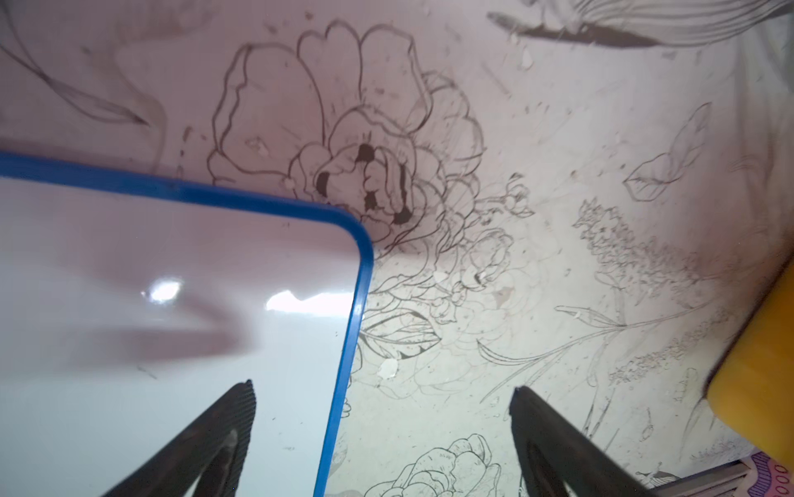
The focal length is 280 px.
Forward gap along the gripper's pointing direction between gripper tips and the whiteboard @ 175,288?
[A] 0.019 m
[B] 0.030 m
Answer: A
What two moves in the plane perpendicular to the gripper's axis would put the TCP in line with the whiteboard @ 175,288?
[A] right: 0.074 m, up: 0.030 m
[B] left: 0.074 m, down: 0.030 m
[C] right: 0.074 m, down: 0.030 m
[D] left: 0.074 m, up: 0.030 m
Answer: D
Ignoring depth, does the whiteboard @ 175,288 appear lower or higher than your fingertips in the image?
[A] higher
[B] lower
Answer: A
